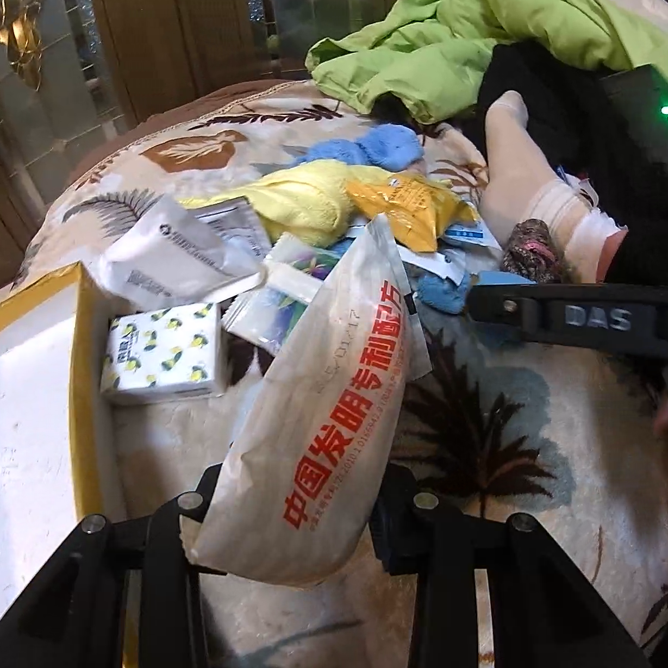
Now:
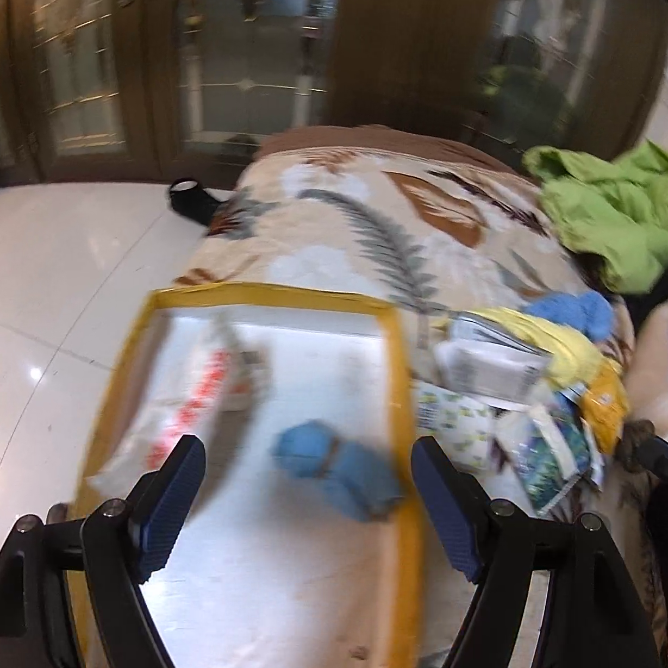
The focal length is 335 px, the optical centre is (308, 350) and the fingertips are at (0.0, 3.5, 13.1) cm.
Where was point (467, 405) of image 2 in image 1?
[176, 315]
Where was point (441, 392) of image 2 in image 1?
[143, 317]
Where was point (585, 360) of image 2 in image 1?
[326, 182]
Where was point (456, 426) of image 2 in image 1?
[157, 344]
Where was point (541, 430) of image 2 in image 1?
[289, 292]
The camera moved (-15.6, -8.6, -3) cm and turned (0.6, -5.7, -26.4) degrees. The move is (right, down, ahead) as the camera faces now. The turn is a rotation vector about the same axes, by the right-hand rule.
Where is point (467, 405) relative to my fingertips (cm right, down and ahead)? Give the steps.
In image 1: (176, 315)
Lens distortion: too large to triangulate
Depth by eye ≈ 21.9 cm
Right of the camera ≈ 11.4 cm
Down from the camera ≈ 3.9 cm
From the fingertips = (right, down, depth) - fingertips = (11.4, 3.9, 21.9) - (0.0, 3.5, 13.1) = (11.4, 0.4, 8.8) cm
Between the fingers? no
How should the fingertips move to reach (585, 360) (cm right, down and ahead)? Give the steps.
In image 1: (326, 182)
Lens distortion: too large to triangulate
Depth by eye ≈ 21.1 cm
Right of the camera ≈ 23.4 cm
Down from the camera ≈ 0.8 cm
From the fingertips = (right, down, depth) - fingertips = (23.4, 0.8, 21.1) - (0.0, 3.5, 13.1) = (23.4, -2.7, 8.0) cm
Between the fingers? no
